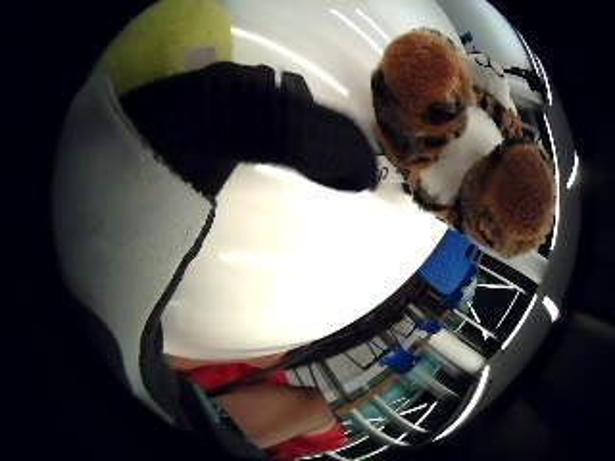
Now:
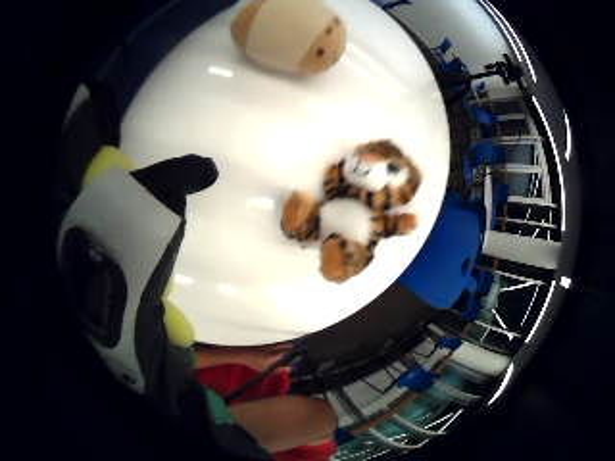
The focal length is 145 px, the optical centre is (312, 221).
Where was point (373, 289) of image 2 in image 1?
[419, 263]
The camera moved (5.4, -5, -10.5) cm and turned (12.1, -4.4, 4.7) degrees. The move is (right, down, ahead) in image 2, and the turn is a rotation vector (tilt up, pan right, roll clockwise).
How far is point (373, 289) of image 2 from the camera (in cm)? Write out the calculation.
Same point in image 1: (419, 263)
Lens distortion: too large to triangulate
Estimated depth ≈ 25.2 cm
